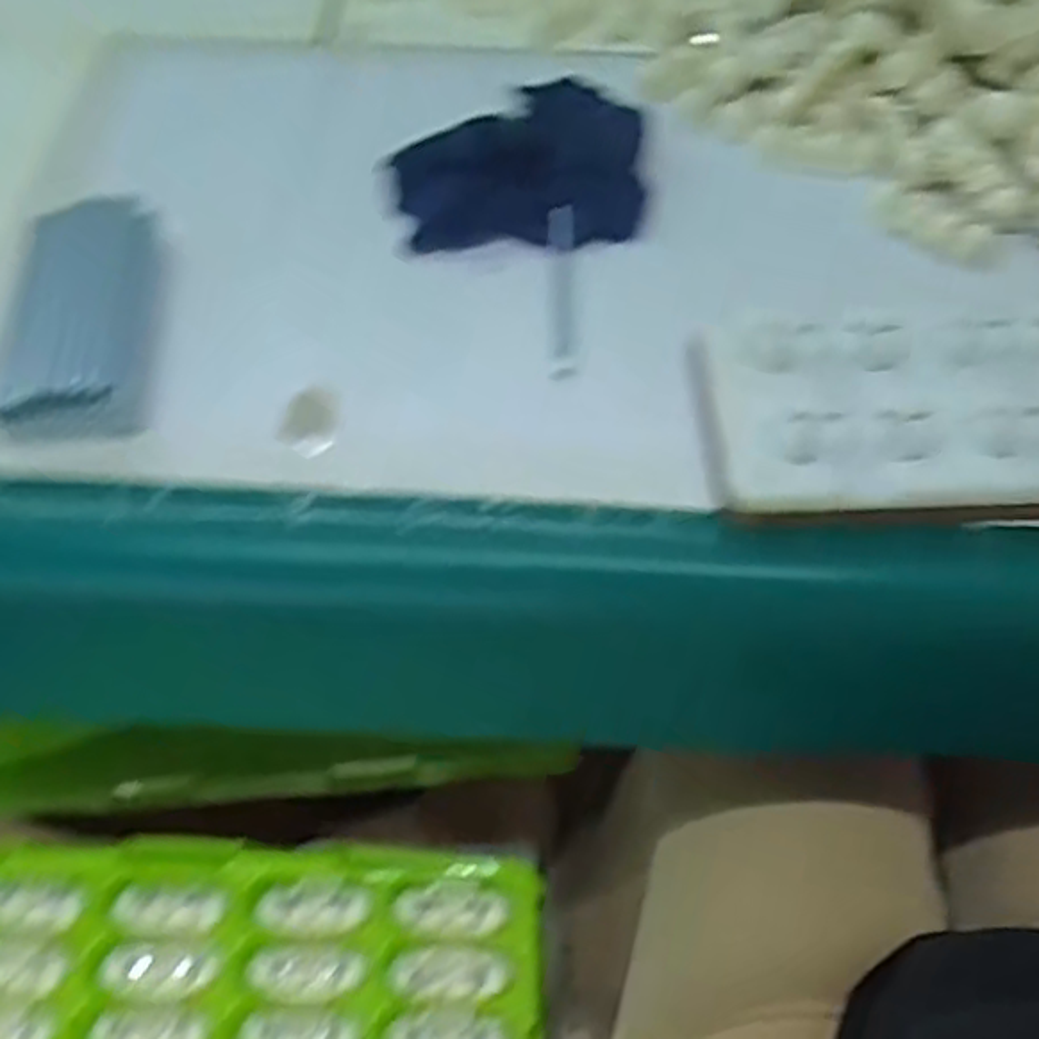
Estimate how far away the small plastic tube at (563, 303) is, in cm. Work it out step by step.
Edge pixels: (561, 206), (563, 378)
Actual span ≈ 7.4 cm
Apparent span = √((563 - 561)² + (378 - 206)²) = 172 px
Focal length ≈ 1020 px
Depth = focal length · actual span / apparent span = 1020 · 7.4 / 172 = 43.9 cm
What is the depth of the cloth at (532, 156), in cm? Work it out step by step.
Edge pixels: (387, 165), (640, 152)
Actual span ≈ 12.0 cm
Apparent span = √((640 - 387)² + (165 - 152)²) = 253 px
Depth = focal length · actual span / apparent span = 1020 · 12.0 / 253 = 48.4 cm
